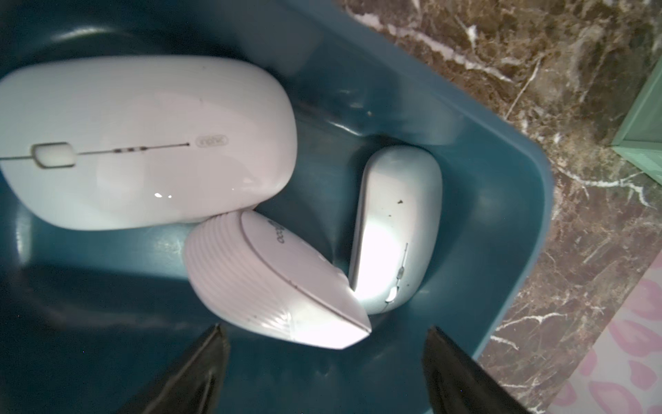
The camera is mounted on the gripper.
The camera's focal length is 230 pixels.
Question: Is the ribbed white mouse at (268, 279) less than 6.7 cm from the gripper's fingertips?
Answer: Yep.

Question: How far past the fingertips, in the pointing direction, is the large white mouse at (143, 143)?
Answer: About 0.020 m.

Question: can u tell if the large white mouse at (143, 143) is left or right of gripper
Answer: Left.

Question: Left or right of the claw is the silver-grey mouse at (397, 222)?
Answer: Right.

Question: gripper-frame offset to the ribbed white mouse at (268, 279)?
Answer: Left by 0.021 m, then up by 0.024 m, then forward by 0.006 m.

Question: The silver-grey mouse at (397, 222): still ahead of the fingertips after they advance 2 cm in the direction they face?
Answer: Yep.

